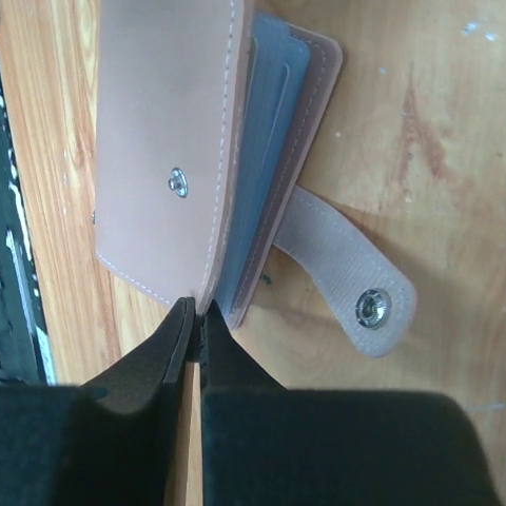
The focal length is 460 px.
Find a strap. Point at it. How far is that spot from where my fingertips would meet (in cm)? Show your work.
Where the fingertips would meet: at (198, 310), depth ≈ 14.9 cm
Strap: at (364, 287), depth ≈ 13.0 cm
Forward = object depth - fingertip depth = 13.0 - 14.9 = -1.9 cm
Right of the fingertips ≈ 4.8 cm
Down from the fingertips ≈ -0.9 cm
Distance = √(forward² + right² + down²) = √((-1.9)² + 4.8² + (-0.9)²) = 5.2 cm
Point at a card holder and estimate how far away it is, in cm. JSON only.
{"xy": [218, 76], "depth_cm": 12.6}
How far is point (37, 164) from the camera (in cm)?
22.8
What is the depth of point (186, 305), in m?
0.136
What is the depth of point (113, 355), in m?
0.232
